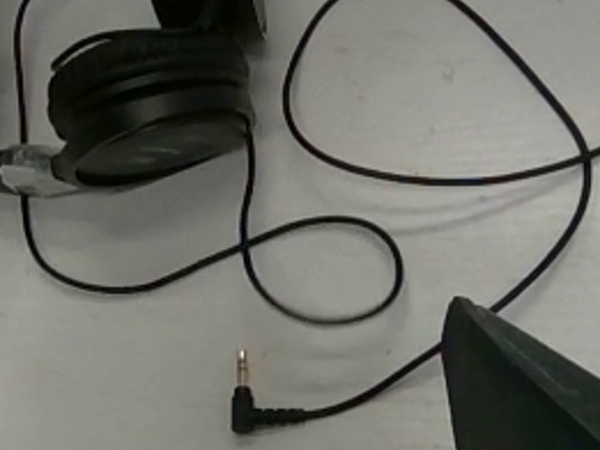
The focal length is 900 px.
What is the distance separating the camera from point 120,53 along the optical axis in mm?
280

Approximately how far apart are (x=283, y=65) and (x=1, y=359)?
0.151m

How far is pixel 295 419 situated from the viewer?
28.8 cm

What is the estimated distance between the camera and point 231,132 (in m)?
0.303

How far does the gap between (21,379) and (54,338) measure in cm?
1.9

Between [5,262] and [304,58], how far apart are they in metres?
0.137

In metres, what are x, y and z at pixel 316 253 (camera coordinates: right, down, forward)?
(0.005, 0.010, 0.309)

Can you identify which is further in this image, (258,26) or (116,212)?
(116,212)

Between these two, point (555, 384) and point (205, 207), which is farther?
point (205, 207)

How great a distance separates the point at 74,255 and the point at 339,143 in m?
0.106

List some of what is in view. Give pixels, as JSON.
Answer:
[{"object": "thin cable", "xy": [580, 145]}]

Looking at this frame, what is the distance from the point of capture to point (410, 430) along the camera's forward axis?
0.921 feet

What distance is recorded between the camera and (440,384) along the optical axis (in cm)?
28.3

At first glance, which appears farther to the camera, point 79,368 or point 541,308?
point 79,368

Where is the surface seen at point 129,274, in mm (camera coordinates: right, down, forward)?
(-62, 18, 323)

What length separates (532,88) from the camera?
1.025 ft

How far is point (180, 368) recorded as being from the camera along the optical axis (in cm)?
30.5

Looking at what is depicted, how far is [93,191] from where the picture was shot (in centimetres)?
33.2
